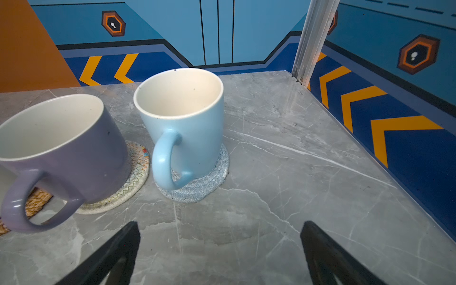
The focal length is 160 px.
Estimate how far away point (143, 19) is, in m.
0.344
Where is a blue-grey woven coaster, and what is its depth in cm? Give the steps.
Location: (192, 193)
Edges: (167, 197), (228, 162)
Size in the image = √((228 − 167)² + (197 − 162)²) = 70 px
Real size ≈ 8.8 cm
Distance = focal length × real size / size in the image = 160 × 8.8 / 70 = 20.1 cm
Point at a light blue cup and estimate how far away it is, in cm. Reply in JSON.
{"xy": [178, 100], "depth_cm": 19.2}
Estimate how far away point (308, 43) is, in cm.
40.4
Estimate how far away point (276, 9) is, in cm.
36.8
